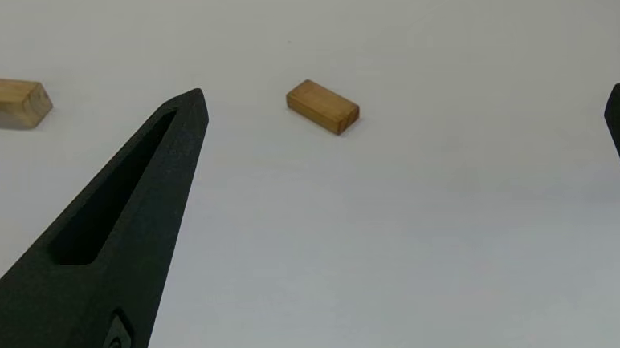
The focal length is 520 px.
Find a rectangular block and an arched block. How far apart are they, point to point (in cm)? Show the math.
Rectangular block: pixel (323, 107), depth ≈ 42.9 cm
Arched block: pixel (4, 101), depth ≈ 41.6 cm
Gap across the image ≈ 25.7 cm
Depth gap = 42.9 - 41.6 = 1.3 cm
Straight-line distance = √(gap across the image² + depth gap²) = √(25.7² + 1.3²) = 25.7 cm
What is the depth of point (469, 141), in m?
0.427
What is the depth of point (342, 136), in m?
0.429
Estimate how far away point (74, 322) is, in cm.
6.7
